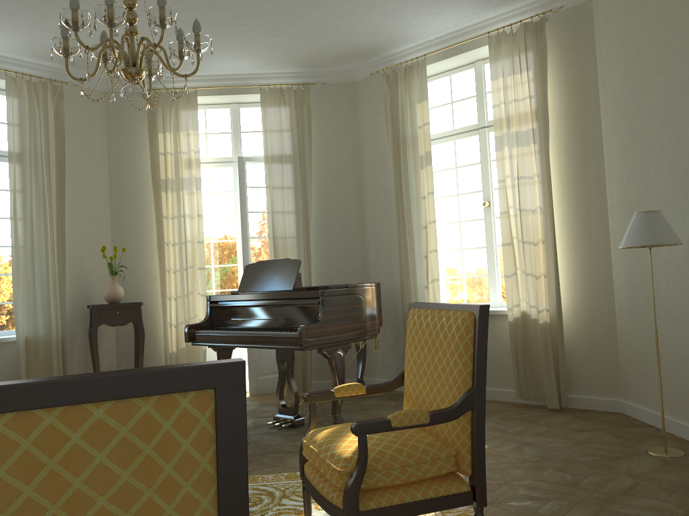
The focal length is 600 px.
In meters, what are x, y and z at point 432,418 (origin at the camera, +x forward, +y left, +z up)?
(2.22, -0.33, -0.60)

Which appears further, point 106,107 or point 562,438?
point 106,107

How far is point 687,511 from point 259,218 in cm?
503

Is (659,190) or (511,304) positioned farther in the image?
(511,304)

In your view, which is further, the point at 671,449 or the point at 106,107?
the point at 106,107

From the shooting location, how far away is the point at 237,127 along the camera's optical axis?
7044 millimetres

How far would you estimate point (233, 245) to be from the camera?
7014 millimetres

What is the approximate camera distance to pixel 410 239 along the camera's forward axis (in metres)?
6.15

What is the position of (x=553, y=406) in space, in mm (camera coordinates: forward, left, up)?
(5111, -1789, -1271)

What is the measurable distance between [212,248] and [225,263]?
23 centimetres

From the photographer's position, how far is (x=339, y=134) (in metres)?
6.82

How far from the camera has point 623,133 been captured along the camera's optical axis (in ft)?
15.4

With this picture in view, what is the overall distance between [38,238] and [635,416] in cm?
563

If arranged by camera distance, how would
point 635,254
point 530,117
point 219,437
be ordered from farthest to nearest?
point 530,117 > point 635,254 > point 219,437

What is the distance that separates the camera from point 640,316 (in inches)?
181

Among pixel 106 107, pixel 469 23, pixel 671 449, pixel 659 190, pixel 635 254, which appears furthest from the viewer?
pixel 106 107

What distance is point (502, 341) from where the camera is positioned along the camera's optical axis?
5.65 metres

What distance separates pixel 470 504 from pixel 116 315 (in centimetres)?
479

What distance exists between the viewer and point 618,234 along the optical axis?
4.86 metres

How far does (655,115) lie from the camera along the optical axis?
426 cm

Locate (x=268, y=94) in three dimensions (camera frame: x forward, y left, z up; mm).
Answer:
(6629, 848, 1820)

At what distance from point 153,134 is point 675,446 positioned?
5636 millimetres

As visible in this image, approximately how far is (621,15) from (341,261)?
3.60 metres
